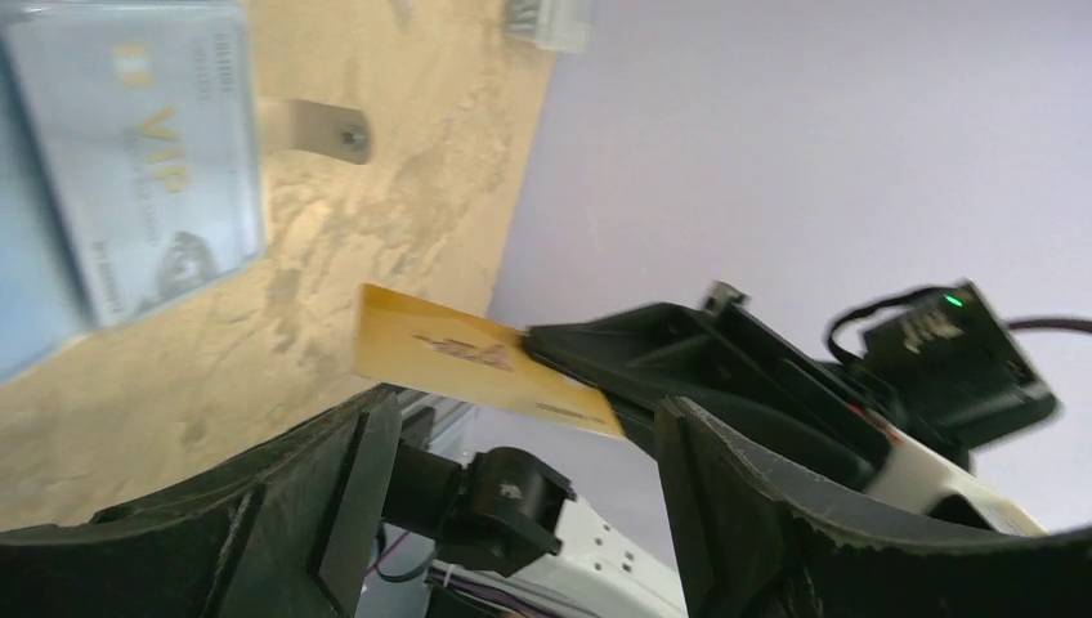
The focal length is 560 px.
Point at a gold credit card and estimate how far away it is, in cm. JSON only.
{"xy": [438, 350], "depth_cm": 16.8}
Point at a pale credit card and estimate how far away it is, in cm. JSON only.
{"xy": [134, 71], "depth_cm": 15.4}
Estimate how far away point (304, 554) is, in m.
0.09
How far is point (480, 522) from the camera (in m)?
0.40
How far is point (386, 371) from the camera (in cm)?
14.6
